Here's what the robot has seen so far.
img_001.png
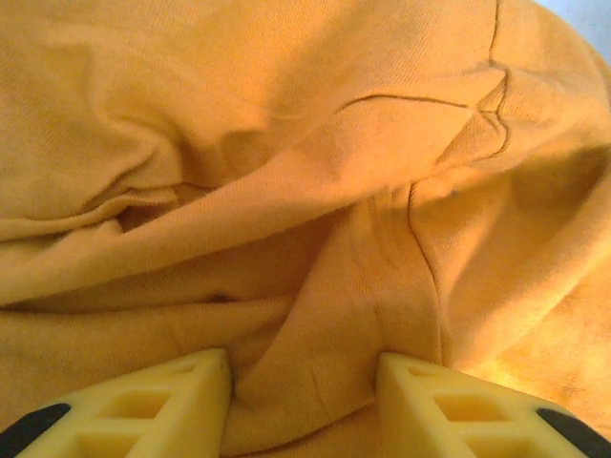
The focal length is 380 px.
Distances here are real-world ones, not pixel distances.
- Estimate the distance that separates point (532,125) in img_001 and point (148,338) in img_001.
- 10.4 cm
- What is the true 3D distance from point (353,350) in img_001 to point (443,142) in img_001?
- 5.3 cm
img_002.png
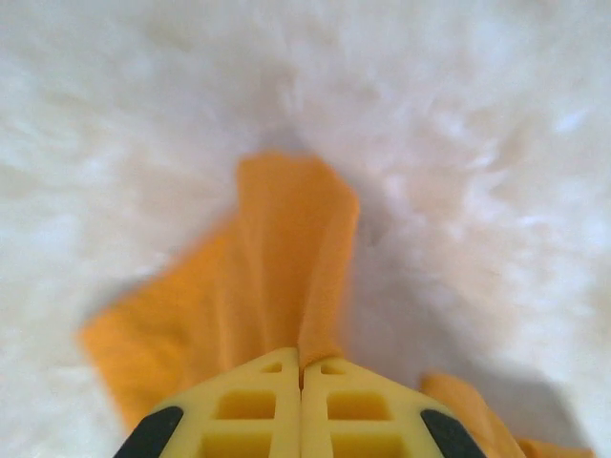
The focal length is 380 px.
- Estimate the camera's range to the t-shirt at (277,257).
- 17.5 cm
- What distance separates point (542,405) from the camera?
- 21.7 cm
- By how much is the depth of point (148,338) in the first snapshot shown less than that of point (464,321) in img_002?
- 12.6 cm
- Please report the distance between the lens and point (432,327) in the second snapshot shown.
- 21.0 cm
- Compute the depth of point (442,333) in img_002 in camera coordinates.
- 21.0 cm
